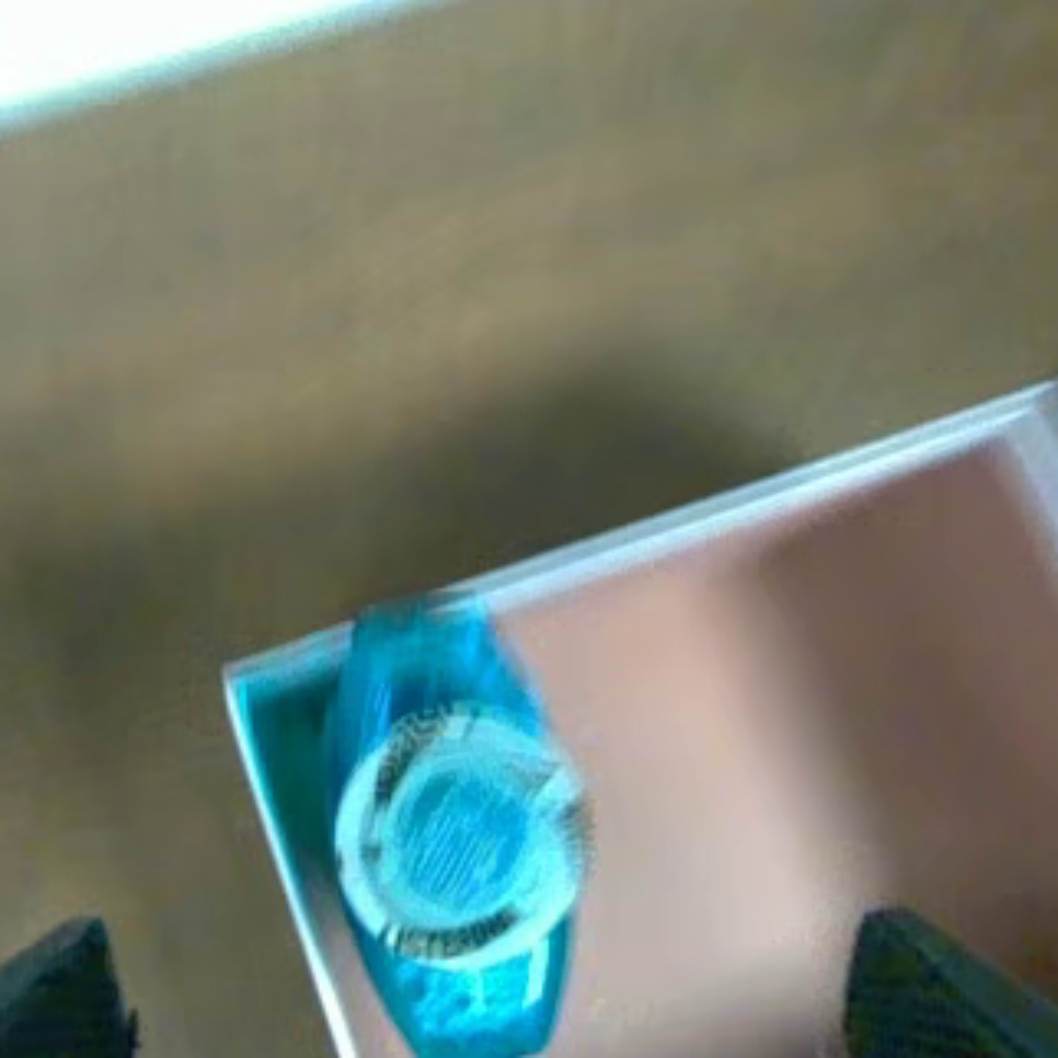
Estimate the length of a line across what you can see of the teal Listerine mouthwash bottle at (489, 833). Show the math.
Actual span ≈ 3.1 cm
Endpoints: (337, 840), (587, 829)
Span in the image = sqrt((587 - 337)^2 + (840 - 829)^2) = 250 px
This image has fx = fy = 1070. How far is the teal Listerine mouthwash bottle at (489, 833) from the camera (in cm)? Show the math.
Depth = focal length * actual span / span in the image = 1070 * 3.1 / 250 = 13.3 cm
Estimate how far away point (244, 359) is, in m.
0.327
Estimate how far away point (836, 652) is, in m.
0.320
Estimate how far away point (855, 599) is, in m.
0.324
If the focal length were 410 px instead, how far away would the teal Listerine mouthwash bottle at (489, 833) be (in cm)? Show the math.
Depth = focal length * actual span / span in the image = 410 * 3.1 / 250 = 5.1 cm
